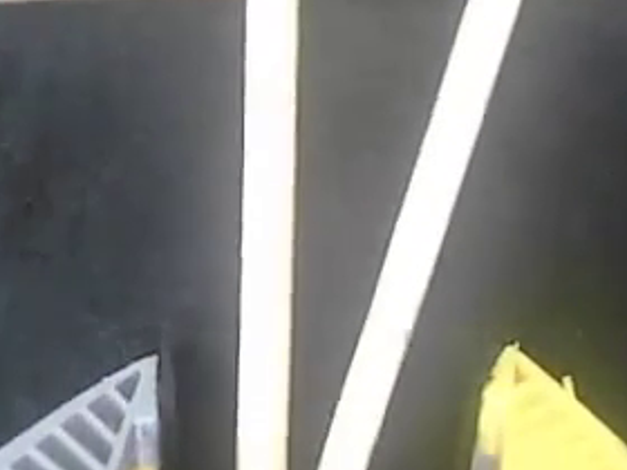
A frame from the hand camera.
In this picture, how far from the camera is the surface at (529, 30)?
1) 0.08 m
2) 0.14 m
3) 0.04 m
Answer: 2
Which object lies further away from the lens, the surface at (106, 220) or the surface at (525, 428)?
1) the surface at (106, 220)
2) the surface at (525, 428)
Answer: 1
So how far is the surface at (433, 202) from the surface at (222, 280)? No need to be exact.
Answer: 0.03 m
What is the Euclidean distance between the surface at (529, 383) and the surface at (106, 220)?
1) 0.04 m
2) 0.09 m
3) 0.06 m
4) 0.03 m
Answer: 3
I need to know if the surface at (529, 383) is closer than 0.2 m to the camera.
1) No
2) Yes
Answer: 2
